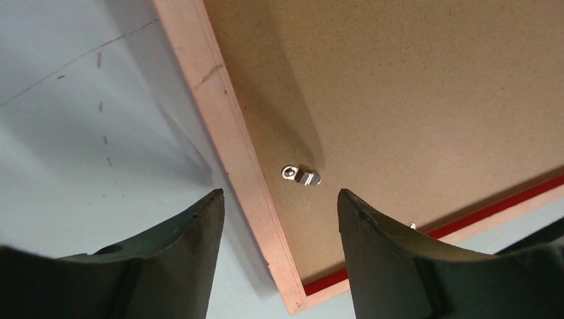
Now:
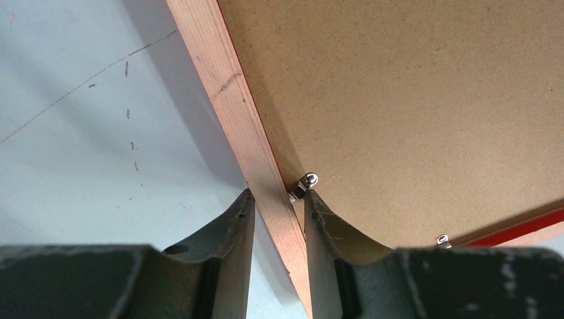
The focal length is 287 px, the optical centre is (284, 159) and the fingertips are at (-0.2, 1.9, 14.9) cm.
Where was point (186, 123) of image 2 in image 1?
[163, 117]
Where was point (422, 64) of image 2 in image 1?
[392, 61]
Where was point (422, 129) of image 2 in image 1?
[392, 123]
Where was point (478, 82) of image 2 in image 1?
[441, 80]
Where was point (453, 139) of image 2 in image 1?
[420, 133]
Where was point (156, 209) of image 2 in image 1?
[130, 205]
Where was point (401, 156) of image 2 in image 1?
[373, 149]
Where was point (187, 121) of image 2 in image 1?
[164, 114]
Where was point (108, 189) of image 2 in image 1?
[79, 186]
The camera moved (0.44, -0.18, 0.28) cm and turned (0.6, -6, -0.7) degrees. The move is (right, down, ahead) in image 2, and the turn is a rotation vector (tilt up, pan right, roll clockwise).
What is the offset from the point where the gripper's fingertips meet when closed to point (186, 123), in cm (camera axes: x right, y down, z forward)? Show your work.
Same point in image 1: (163, 117)
Lens distortion: small
Without the rotation = (163, 117) rotated by (-0.6, 6, 0.7) degrees = (198, 120)
Parallax in x = 198 - 186 = 12 px
Pixels from centre = 198 - 284 = -86 px
Depth = (focal length * move right - pixels from centre * move ahead) / parallax = (287 * 0.44 - (-86) * 0.28) / 12 = (126.28 - (-24.08)) / 12 = 150.36 / 12 = 12.5 cm
Right of the camera = (x - centre x) * depth / focal length = (186 - 284) * 12.5 / 287 = -4.3 cm
Down from the camera = (y - centre y) * depth / focal length = (123 - 159) * 12.5 / 287 = -1.6 cm
Offset = (right, down, depth) - fingertips = (-4.3, -1.6, 12.5) - (-0.2, 1.9, 14.9) = (-4.1, -3.5, -2.4) cm
Between the fingers? no
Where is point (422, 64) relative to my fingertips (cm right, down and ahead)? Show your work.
Same point in image 1: (392, 61)
Lens distortion: small
Without the rotation = (392, 61) rotated by (-0.6, 6, 0.7) degrees = (429, 61)
Parallax in x = 429 - 422 = 7 px, too small to triangulate
Depth by eye: about 13.2 cm
Right of the camera = (x - centre x) * depth / focal length = (422 - 284) * 13.2 / 287 = 6.3 cm
Down from the camera = (y - centre y) * depth / focal length = (64 - 159) * 13.2 / 287 = -4.4 cm
Offset = (right, down, depth) - fingertips = (6.3, -4.4, 13.2) - (-0.2, 1.9, 14.9) = (6.5, -6.3, -1.7) cm
Between the fingers? no
